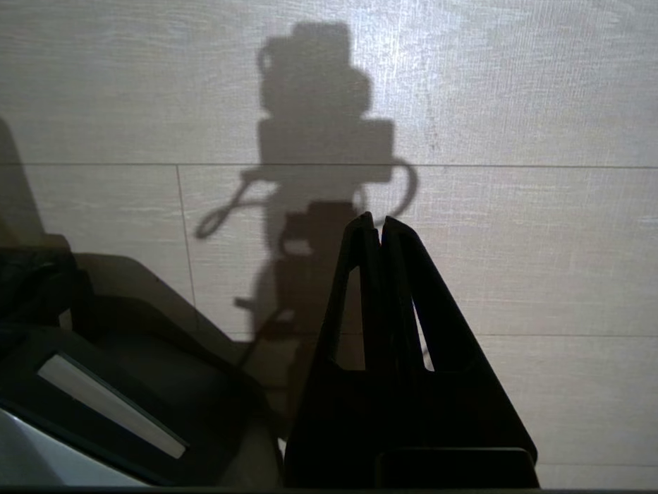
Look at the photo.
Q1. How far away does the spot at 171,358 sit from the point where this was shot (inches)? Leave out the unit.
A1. 19.5

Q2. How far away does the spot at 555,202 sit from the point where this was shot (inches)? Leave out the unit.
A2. 17.8

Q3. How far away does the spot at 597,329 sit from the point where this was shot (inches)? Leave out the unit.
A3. 20.0

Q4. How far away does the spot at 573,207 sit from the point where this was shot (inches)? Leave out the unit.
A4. 17.9

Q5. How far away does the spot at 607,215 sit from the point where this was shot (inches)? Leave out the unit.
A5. 17.9

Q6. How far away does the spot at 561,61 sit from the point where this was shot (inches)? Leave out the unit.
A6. 15.9

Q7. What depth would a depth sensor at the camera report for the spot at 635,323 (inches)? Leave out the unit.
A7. 19.8

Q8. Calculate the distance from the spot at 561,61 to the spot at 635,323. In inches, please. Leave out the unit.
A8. 12.0

